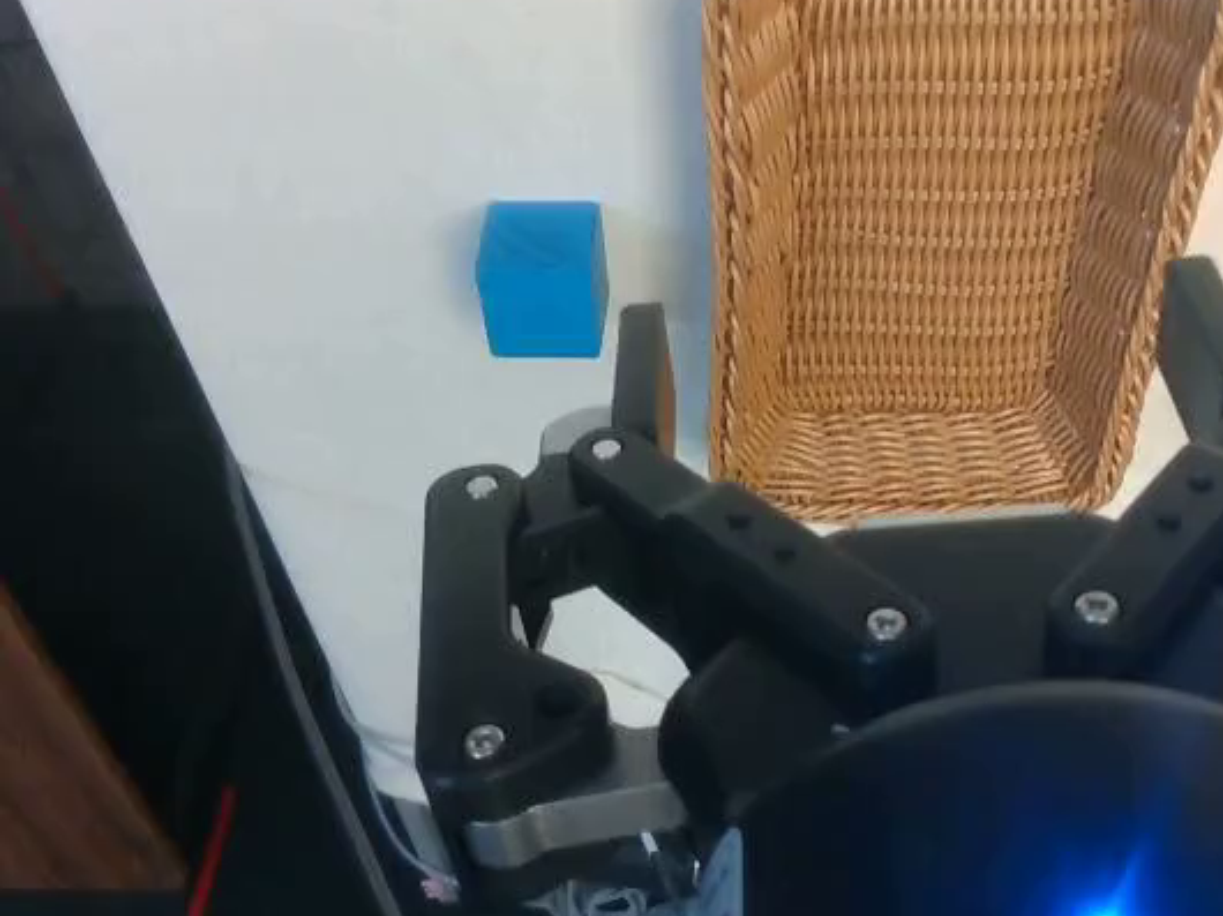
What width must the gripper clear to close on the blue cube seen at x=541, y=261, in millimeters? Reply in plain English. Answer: The physical width of the blue cube seen at x=541, y=261 comes out to 55 mm.
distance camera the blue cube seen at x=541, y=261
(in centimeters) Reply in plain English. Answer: The depth of the blue cube seen at x=541, y=261 is 59.6 cm.
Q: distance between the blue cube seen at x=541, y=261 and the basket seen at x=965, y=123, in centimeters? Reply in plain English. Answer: The Euclidean distance from the blue cube seen at x=541, y=261 to the basket seen at x=965, y=123 measures 18.5 cm.
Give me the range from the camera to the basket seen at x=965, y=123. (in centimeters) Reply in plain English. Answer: The distance between the lens and the basket seen at x=965, y=123 is 57.4 cm.
